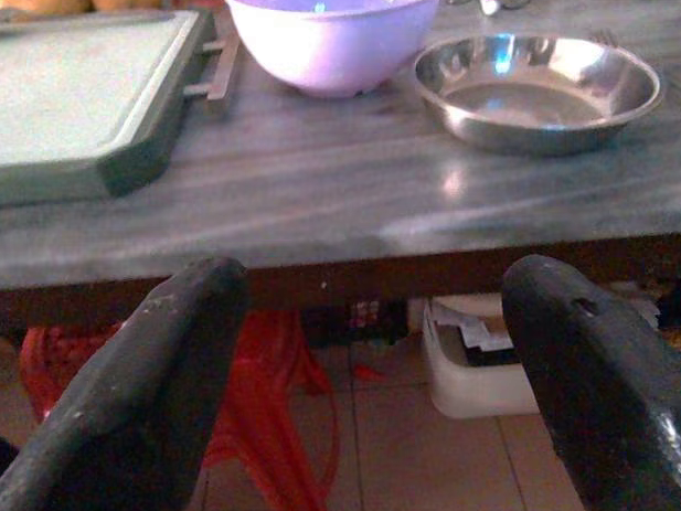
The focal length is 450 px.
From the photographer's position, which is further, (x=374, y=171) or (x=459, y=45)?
(x=459, y=45)

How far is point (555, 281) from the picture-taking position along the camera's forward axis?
0.285 ft

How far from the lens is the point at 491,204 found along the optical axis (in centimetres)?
21.7

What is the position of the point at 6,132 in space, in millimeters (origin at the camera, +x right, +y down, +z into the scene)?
(-188, -69, 250)

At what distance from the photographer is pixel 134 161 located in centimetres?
23.0

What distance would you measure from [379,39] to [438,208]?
4.43 inches

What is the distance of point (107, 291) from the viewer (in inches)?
8.60

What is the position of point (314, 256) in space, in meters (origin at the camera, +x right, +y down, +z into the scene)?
(-0.013, 0.001, 0.210)

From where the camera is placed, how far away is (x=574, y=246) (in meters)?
0.216

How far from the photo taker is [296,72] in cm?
28.5

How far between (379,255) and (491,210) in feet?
0.194

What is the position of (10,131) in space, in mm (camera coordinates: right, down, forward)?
(-186, -70, 250)

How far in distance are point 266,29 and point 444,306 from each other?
576mm

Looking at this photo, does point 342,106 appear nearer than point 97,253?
No

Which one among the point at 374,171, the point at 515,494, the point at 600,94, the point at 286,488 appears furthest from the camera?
the point at 515,494

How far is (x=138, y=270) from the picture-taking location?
0.211 meters

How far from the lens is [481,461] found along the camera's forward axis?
0.783 metres

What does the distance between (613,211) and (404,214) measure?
101mm

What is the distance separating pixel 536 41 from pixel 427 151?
0.131 metres

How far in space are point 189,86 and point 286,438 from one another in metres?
0.409

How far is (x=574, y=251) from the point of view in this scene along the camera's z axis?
0.218 m

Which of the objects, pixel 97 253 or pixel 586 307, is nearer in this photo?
pixel 586 307

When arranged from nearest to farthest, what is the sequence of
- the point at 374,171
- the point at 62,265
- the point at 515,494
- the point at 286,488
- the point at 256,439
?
1. the point at 62,265
2. the point at 374,171
3. the point at 256,439
4. the point at 286,488
5. the point at 515,494
